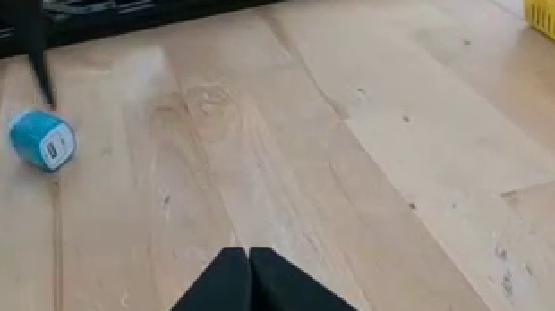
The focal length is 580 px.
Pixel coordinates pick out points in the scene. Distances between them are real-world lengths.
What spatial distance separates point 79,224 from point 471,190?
0.718ft

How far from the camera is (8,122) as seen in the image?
1.369ft

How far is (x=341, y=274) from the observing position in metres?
0.288

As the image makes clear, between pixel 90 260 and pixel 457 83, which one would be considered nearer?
pixel 90 260

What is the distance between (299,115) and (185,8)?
0.667ft

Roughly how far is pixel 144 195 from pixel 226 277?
0.862ft

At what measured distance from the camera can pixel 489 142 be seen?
37.0 cm

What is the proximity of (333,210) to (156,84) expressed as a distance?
0.642 ft

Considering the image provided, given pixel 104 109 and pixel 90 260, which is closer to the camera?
pixel 90 260

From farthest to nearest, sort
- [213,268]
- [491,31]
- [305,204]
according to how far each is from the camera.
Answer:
[491,31]
[305,204]
[213,268]

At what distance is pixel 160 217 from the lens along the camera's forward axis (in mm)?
325

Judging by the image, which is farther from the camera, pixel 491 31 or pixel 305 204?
pixel 491 31

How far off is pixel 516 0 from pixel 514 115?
180 millimetres

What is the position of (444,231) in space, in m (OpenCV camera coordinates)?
(0.083, 0.039, 0.309)

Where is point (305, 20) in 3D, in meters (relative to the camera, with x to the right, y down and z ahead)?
(0.022, -0.119, 0.527)

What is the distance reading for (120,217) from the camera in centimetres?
32.6

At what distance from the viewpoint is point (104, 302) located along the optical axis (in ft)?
0.906

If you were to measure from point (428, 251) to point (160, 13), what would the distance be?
1.142ft

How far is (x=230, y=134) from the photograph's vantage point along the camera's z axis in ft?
1.276

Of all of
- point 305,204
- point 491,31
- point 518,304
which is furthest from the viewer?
point 491,31

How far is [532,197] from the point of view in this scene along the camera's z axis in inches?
12.93

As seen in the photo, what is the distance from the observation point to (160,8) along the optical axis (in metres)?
0.532

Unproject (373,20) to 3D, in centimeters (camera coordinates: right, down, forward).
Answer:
(7.9, -11.5, 51.6)
